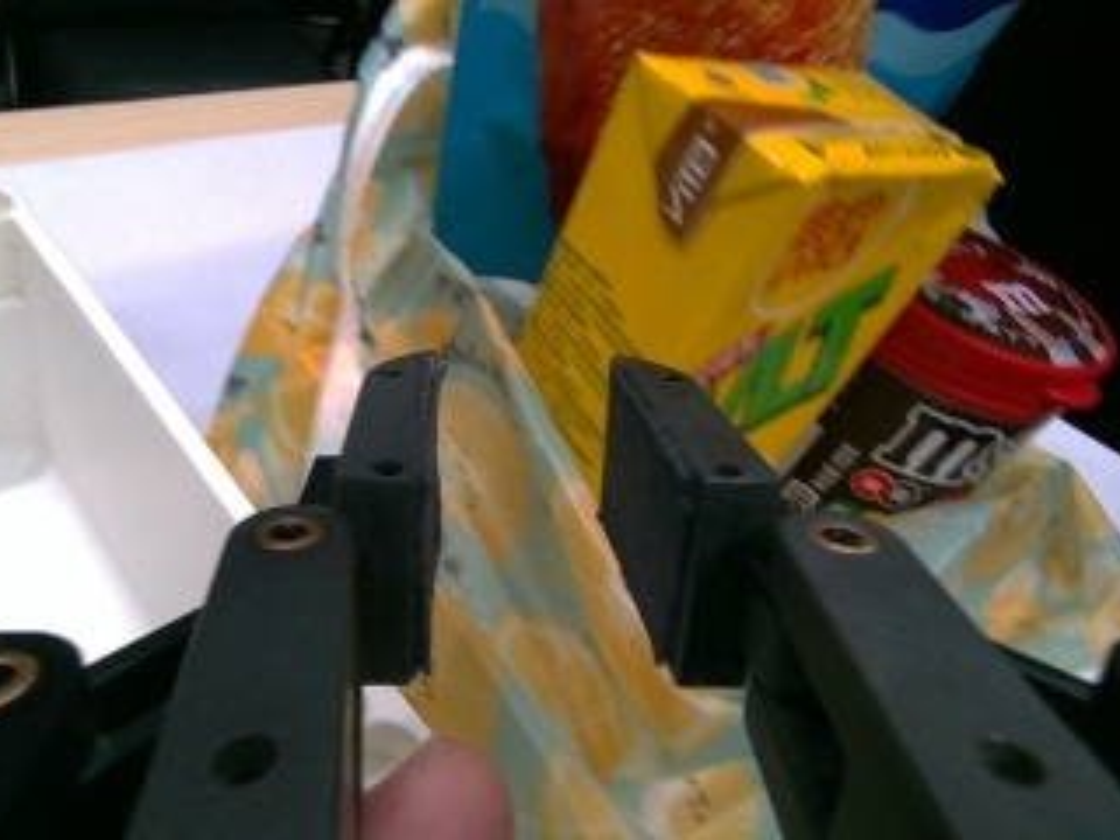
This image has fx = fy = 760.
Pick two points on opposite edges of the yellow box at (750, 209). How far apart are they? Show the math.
Physical size ≈ 9.0 cm
Opposite edges: (572, 442), (855, 72)
Size in pixels = √((855 − 572)² + (442 − 72)²) = 466 px
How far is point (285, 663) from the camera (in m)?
0.056
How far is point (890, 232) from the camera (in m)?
0.137
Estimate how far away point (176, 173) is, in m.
0.375
